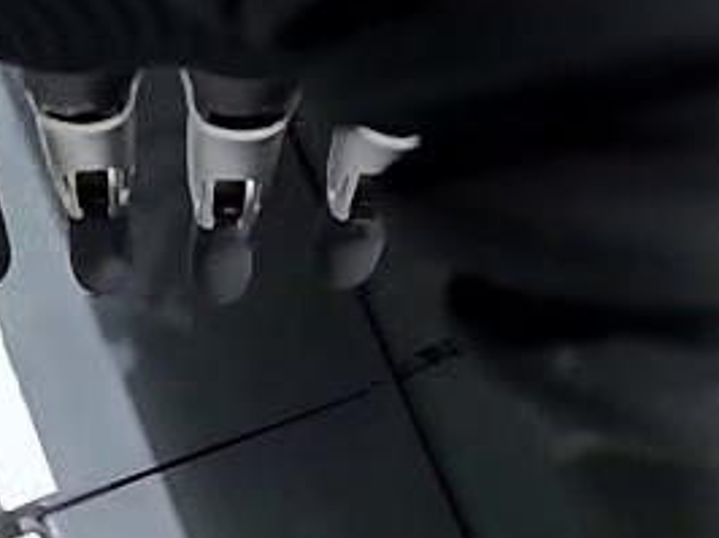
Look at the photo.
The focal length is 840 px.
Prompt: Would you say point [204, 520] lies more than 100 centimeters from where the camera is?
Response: No

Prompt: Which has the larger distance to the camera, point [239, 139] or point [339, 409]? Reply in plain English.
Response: Point [339, 409] lies farther out.

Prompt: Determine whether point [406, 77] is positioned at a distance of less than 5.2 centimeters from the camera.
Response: No

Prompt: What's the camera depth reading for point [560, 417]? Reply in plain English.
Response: It's roughly 8.3 centimeters from the lens.

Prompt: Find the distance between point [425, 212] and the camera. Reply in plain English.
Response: It's roughly 8.6 centimeters from the lens.

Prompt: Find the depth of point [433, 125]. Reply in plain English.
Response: Its depth is about 7.7 centimeters.

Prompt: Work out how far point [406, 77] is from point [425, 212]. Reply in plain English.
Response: Close to 1.6 centimeters.

